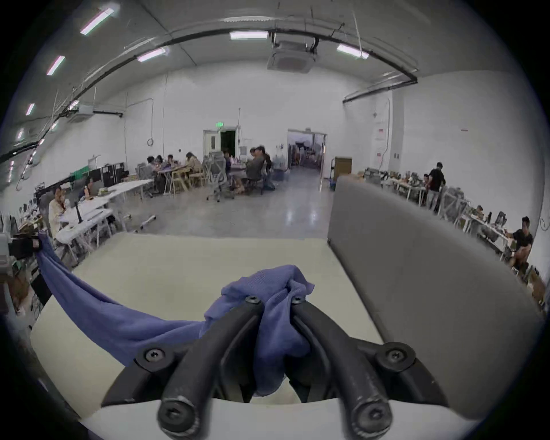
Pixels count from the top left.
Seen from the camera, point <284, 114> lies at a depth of 562.1 cm.
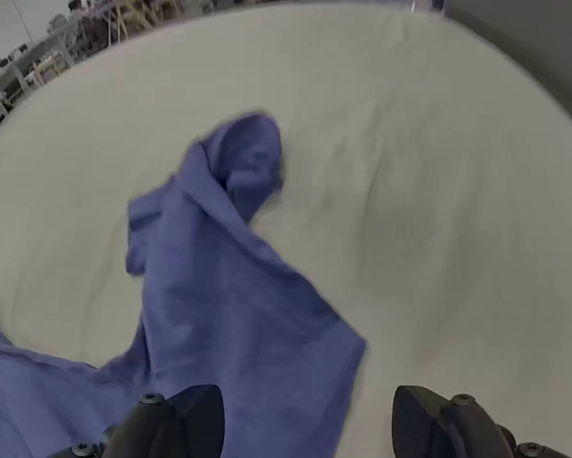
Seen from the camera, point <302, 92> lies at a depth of 31.2 cm.
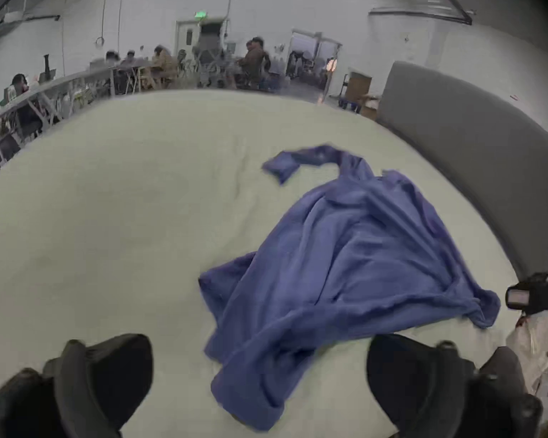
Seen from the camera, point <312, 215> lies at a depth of 29.3 cm.
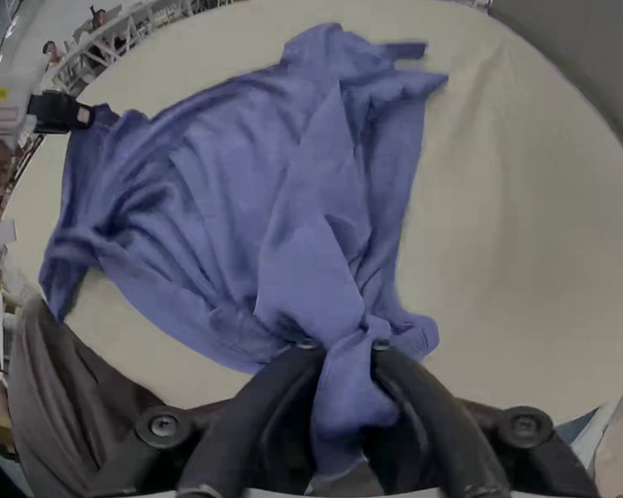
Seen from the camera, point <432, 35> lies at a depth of 33.2 cm.
